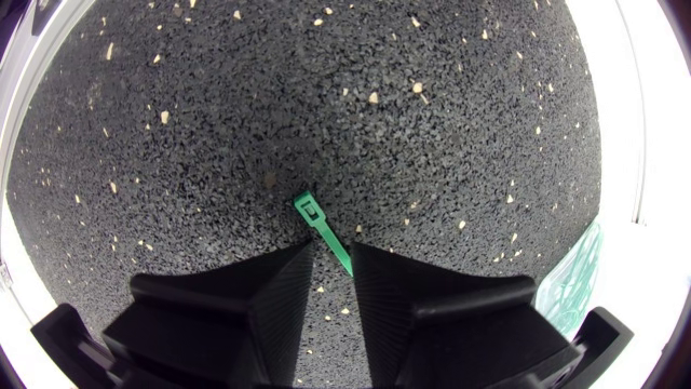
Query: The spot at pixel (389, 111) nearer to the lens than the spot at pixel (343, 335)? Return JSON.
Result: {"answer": true}
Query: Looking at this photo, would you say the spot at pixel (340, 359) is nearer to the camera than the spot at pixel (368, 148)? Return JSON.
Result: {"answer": false}
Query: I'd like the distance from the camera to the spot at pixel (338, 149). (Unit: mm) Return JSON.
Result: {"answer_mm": 104}
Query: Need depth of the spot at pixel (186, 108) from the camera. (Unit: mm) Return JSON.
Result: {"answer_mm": 91}
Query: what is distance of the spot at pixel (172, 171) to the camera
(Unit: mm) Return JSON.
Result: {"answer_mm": 96}
